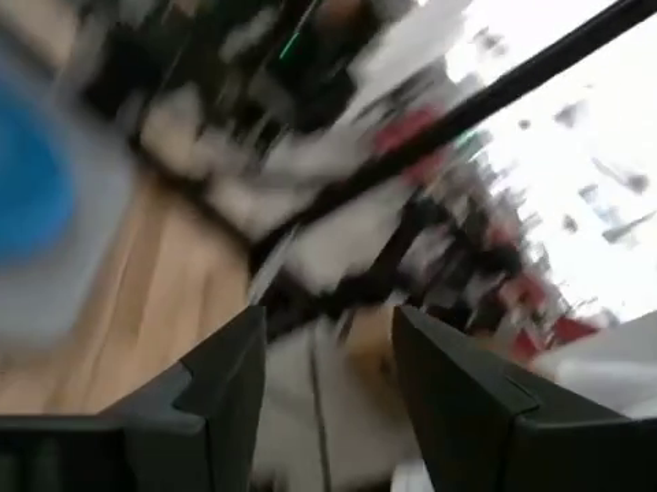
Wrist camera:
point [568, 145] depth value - 423.1cm
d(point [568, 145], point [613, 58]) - 78.7cm
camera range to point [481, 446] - 6.8cm
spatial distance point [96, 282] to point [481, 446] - 51.5cm
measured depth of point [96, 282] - 49.3cm
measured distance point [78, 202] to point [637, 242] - 457.0cm
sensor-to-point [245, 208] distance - 87.5cm
